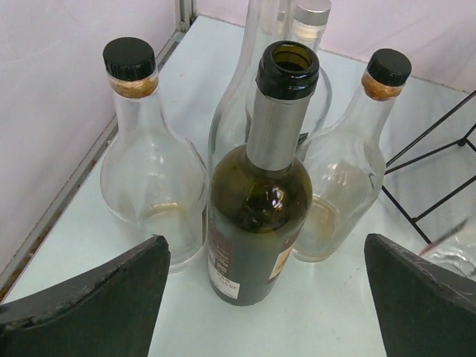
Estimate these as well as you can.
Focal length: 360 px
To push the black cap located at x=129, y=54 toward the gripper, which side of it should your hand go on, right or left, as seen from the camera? left
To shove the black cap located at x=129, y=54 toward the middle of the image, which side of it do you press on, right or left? left
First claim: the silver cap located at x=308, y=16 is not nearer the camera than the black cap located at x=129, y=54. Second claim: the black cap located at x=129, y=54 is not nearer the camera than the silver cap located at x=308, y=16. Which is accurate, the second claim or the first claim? the first claim
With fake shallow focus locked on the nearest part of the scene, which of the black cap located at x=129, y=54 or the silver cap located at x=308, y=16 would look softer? the silver cap
